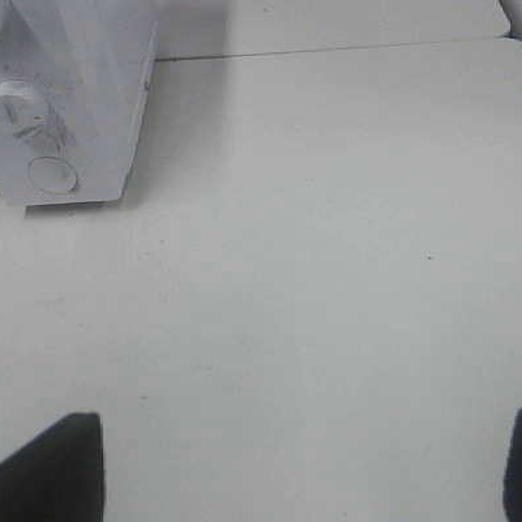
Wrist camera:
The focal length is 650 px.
Q: What's the vertical direction in the image for the gripper to retreat from the microwave at (20,94)?
A: down
Q: State which side of the image the round button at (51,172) should be moved toward to align with the gripper.
A: right
Q: Is the hand placed to the right of the microwave at (20,94)?
A: yes
